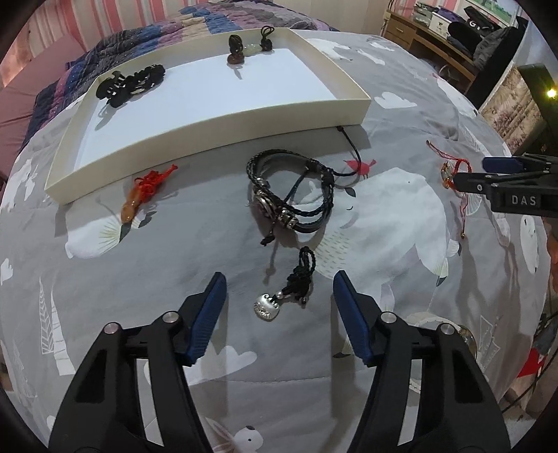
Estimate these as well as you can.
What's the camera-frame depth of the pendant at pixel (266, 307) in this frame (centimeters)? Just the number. 12
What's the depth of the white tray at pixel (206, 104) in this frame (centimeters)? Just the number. 19
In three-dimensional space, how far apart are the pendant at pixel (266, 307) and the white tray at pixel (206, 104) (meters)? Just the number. 0.20
